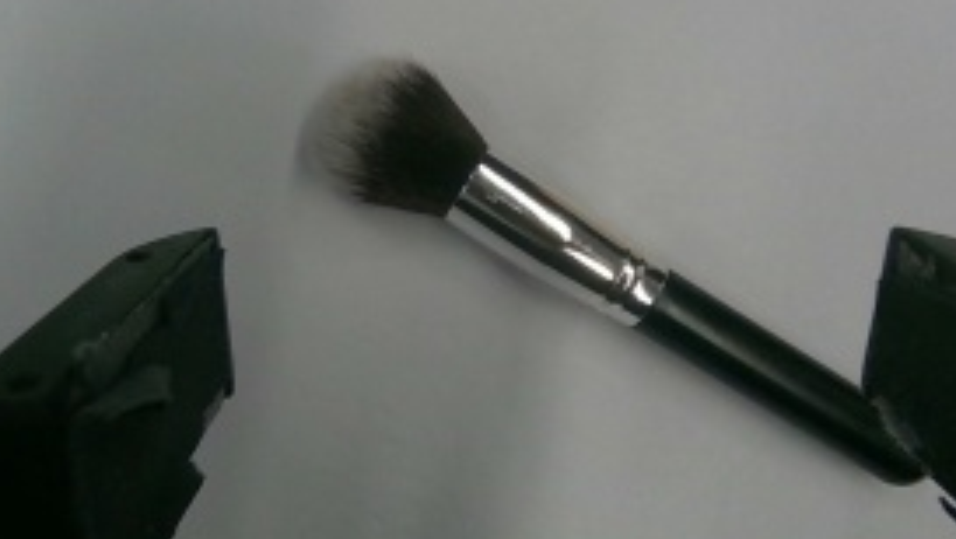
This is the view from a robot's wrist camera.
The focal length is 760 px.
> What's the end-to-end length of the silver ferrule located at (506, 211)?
Maybe 49 millimetres.
